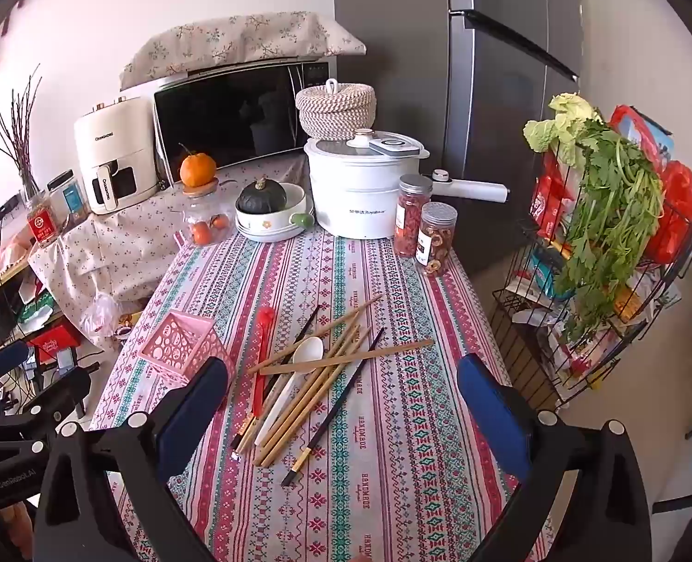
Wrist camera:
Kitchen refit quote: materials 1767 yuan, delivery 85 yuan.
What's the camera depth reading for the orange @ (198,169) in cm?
49.9 centimetres.
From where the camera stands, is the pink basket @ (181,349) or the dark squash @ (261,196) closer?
The pink basket.
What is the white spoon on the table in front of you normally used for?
It is normally used for scooping, stirring or eating food.
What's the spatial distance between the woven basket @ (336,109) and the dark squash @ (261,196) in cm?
22.7 centimetres.
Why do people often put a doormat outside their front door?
They put one there so people can wipe dirt and water off their shoes before coming in.
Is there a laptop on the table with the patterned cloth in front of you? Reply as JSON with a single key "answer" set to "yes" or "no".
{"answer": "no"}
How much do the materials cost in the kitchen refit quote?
The materials cost 1767 yuan.
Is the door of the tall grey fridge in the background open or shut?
Shut
